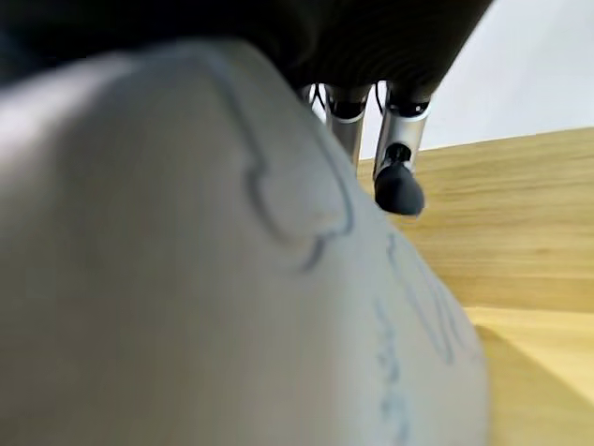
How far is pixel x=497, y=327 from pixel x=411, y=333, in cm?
9.1 cm
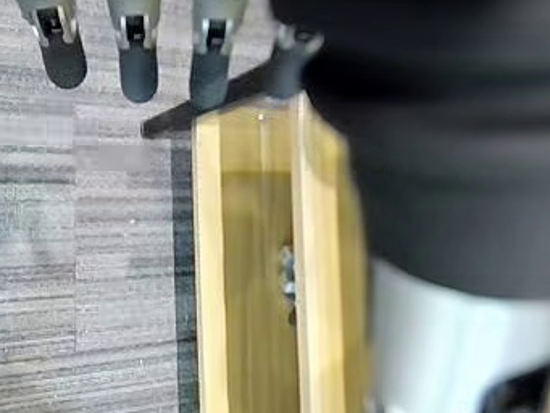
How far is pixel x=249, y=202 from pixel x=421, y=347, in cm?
50.2 cm
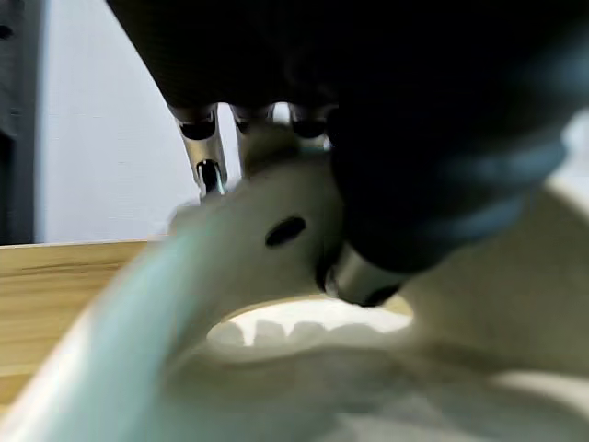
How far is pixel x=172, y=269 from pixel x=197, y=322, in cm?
2.6 cm
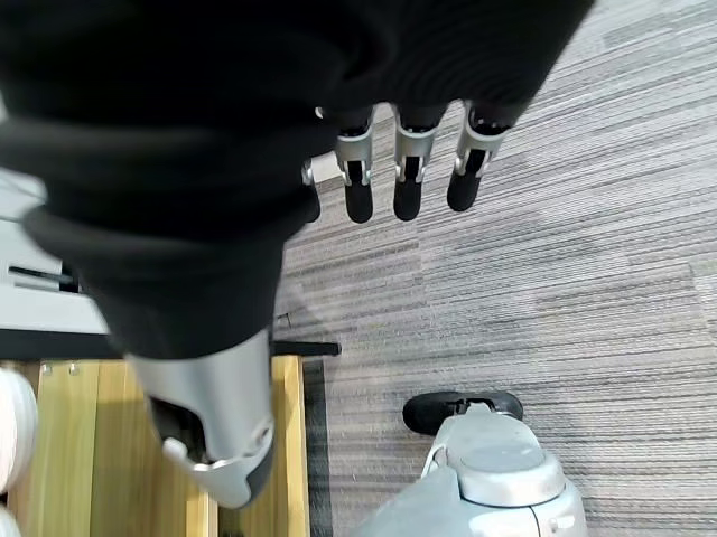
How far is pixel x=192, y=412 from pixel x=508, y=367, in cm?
56.2 cm
